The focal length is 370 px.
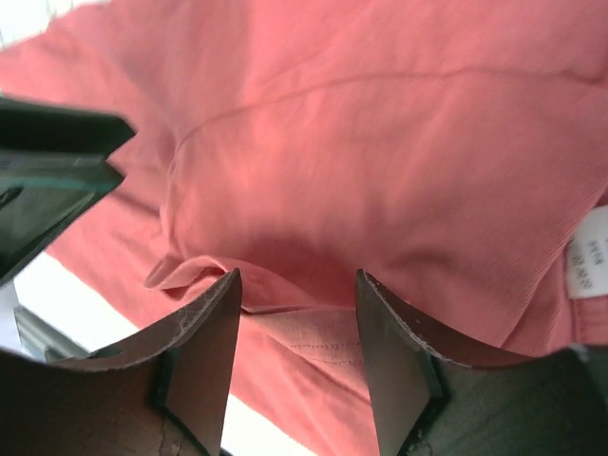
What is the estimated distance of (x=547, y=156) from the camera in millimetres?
116

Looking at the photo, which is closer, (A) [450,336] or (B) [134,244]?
(A) [450,336]

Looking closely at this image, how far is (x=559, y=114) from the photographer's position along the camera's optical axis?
11.2 cm

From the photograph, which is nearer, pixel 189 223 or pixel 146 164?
pixel 189 223

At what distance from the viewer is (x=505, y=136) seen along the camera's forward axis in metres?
0.122

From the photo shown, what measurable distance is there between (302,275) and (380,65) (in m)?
0.101

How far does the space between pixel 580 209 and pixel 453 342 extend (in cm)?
6.9

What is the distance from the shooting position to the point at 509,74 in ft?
0.387

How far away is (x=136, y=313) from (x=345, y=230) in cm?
25.6

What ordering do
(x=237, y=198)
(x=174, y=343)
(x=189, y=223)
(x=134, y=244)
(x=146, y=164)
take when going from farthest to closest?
1. (x=134, y=244)
2. (x=146, y=164)
3. (x=189, y=223)
4. (x=237, y=198)
5. (x=174, y=343)

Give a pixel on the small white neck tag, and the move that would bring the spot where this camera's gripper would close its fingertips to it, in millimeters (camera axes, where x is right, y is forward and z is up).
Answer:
[589,251], offset (88, -39, 14)

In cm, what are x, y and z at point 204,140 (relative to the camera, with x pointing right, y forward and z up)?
(-5.9, 22.6, 5.4)

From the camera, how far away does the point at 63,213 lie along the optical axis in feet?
0.513

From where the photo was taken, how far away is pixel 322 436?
0.211 metres

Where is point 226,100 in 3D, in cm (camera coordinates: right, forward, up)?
(-4.2, 20.6, 7.2)

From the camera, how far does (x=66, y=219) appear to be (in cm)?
15.8

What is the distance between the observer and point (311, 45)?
0.164 m

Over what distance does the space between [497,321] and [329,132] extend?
0.333ft
